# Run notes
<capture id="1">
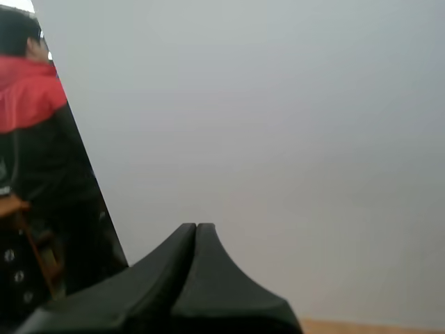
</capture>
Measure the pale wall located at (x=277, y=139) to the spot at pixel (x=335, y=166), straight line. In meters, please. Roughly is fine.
0.10
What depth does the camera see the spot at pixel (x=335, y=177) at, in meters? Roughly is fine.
0.43
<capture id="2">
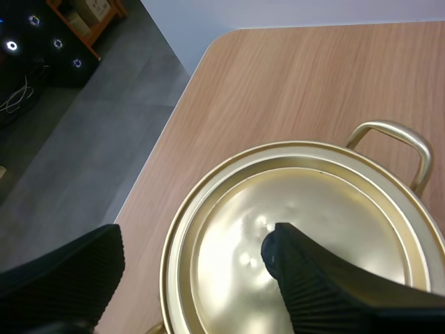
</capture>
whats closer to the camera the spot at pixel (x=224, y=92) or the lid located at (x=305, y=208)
lid located at (x=305, y=208)
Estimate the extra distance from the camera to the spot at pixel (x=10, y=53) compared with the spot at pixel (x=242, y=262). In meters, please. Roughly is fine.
1.76
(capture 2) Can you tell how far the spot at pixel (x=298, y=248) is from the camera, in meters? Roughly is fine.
0.09
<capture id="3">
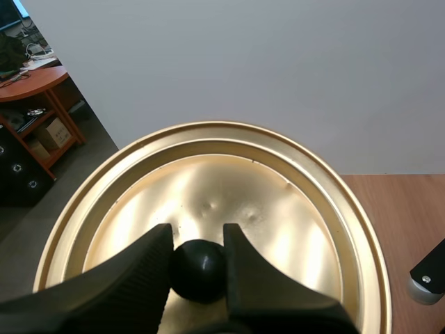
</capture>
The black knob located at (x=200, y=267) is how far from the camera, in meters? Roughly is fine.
0.11
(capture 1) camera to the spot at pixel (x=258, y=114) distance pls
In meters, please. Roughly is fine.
0.43
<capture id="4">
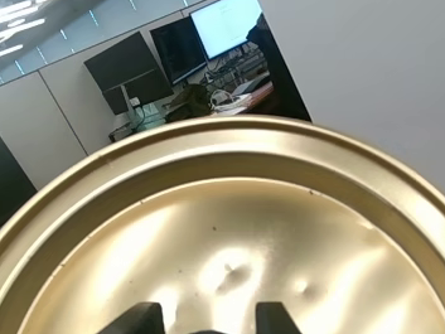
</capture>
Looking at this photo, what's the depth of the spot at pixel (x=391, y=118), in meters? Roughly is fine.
0.65
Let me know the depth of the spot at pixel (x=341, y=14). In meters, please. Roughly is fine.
0.62
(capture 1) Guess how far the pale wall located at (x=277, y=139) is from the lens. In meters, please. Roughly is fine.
0.44
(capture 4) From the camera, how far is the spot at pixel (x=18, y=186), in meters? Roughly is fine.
2.85
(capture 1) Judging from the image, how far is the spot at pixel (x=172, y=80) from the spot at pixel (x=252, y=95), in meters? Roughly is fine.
0.14
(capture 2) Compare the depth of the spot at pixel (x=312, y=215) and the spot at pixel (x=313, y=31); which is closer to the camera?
spot at pixel (x=312, y=215)
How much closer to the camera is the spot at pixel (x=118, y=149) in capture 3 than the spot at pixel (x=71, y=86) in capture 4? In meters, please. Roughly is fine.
1.09
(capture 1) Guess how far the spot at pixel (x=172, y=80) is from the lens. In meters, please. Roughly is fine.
0.45
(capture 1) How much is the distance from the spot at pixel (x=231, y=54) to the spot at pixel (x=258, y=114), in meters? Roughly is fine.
0.10
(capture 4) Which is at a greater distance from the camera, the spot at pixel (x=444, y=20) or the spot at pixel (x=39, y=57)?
spot at pixel (x=39, y=57)
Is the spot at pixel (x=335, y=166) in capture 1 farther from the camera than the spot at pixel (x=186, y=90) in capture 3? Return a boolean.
false
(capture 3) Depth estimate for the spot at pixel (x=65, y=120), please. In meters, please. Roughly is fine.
2.34
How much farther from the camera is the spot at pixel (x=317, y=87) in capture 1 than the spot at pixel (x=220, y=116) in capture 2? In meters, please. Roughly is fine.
0.06
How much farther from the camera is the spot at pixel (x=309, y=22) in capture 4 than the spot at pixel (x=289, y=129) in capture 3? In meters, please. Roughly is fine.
0.13
